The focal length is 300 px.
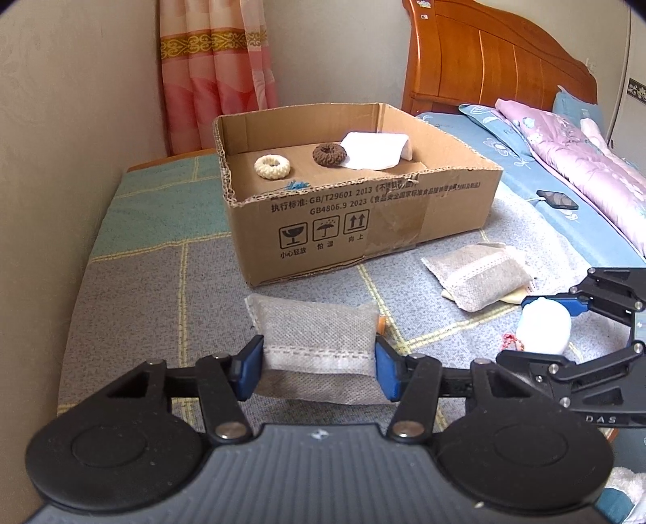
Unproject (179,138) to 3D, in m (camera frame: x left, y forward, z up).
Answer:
(0.389, 0.708, 0.365)

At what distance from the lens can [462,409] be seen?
165 mm

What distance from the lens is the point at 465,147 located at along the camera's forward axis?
0.284 m

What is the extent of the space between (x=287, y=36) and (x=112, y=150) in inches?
37.54

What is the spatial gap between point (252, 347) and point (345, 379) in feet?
0.153

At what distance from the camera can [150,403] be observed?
64 mm

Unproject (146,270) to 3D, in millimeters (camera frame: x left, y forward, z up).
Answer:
(158, 242, 0)

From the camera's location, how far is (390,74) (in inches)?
44.62

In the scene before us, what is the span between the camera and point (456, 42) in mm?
929

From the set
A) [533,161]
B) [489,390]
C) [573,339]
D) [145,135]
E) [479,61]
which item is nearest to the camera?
[489,390]

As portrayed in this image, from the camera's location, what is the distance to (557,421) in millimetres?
50

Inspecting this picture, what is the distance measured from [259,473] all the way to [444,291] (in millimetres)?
212

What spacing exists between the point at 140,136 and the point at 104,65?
0.689ft

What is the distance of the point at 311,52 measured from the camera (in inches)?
38.90

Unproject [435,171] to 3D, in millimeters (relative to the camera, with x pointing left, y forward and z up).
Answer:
(-90, 215, 78)

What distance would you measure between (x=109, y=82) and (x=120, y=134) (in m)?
0.095

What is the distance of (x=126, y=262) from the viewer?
0.816 ft

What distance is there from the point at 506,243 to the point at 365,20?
1205 mm

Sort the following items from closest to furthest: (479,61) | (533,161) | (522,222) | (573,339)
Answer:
(573,339) < (522,222) < (533,161) < (479,61)

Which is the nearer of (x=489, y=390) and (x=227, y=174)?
(x=489, y=390)

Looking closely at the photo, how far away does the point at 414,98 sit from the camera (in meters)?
1.060

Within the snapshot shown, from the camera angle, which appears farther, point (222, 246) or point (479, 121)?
point (479, 121)

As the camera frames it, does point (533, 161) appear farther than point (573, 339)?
Yes
